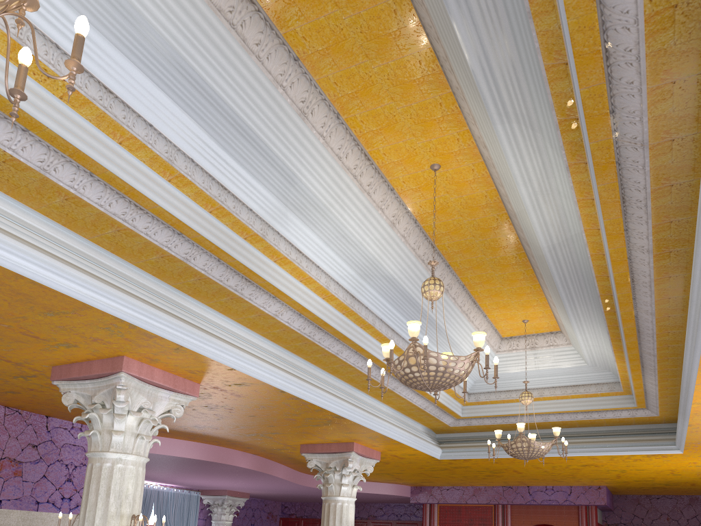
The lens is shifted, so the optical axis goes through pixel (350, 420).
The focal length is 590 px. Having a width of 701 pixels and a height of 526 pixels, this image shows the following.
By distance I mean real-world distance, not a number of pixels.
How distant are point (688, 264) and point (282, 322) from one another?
364cm

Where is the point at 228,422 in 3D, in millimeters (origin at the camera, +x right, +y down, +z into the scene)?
(-1758, 22, 8484)

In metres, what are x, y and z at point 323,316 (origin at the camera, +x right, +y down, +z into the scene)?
(-0.28, -1.09, 6.18)

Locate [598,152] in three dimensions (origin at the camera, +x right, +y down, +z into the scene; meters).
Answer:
(1.44, -1.56, 3.41)

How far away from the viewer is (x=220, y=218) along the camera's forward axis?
4670mm

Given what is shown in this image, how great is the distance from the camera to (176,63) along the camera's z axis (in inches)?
142

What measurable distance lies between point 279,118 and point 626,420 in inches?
303

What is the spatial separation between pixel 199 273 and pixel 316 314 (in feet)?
4.67

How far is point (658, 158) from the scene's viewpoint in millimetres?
3287

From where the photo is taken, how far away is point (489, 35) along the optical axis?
3.31 metres

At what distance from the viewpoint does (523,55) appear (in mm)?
3361

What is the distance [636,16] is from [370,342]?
15.9ft

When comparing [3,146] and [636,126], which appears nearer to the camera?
[636,126]

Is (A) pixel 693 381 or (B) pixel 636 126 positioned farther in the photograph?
(A) pixel 693 381

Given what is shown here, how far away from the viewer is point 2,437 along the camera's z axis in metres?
8.07

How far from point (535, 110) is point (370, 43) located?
4.00 ft

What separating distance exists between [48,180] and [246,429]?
5.45m

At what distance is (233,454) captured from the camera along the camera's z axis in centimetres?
1105

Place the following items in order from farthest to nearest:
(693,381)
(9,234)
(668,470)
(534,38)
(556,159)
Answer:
1. (668,470)
2. (693,381)
3. (556,159)
4. (9,234)
5. (534,38)

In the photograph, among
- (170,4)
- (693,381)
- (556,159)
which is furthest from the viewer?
(693,381)

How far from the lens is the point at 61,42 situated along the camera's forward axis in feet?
10.9

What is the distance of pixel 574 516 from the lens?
47.6 feet

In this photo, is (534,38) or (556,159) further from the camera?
(556,159)
